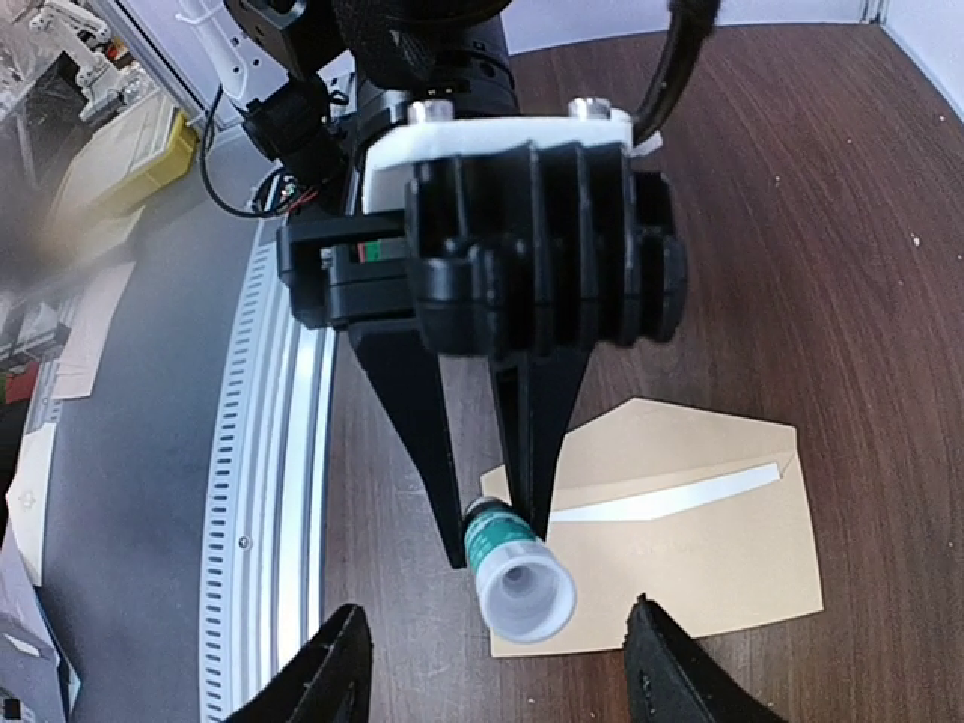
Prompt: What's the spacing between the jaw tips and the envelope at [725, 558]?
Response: about 25.5 cm

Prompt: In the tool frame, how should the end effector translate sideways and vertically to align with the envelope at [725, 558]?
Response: 14.8 cm to the right / 14.5 cm down

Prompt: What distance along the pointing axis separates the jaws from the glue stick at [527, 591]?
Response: about 1.0 cm

